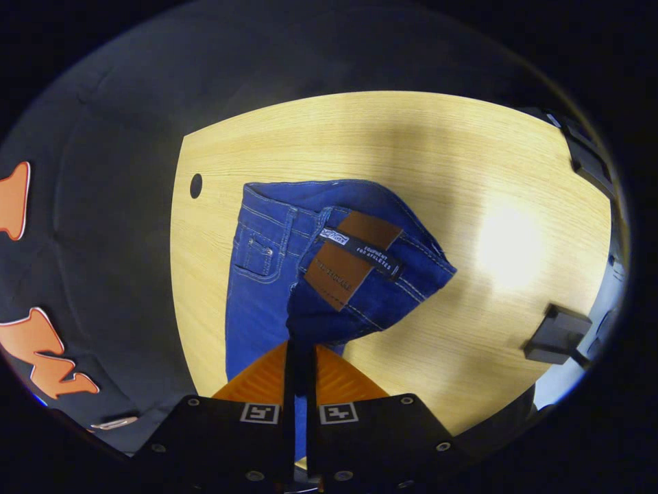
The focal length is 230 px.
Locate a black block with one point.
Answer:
(558,333)

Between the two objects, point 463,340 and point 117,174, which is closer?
point 463,340

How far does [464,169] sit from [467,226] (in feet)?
0.173

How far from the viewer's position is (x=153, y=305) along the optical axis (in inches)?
15.05

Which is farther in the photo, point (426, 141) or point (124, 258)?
point (124, 258)

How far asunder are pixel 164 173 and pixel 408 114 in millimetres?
459

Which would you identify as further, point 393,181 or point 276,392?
point 393,181

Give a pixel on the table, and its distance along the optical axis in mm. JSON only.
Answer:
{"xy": [439, 171], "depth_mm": 155}

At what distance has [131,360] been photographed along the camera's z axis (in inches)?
12.24

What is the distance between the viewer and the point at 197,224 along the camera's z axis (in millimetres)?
340

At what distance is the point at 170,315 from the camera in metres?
0.437

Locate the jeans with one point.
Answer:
(336, 267)

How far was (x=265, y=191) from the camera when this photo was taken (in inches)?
9.38

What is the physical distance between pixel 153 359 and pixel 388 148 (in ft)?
2.383

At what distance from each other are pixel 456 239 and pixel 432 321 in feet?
0.264

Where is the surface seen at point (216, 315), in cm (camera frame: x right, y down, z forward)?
(-20.8, 14.7, 35.4)

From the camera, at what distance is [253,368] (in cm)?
9.3

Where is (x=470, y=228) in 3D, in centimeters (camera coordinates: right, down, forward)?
(11.4, -1.7, 14.9)

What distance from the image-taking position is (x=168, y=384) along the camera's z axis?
42.9 centimetres

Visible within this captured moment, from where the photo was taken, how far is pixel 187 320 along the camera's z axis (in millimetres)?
427
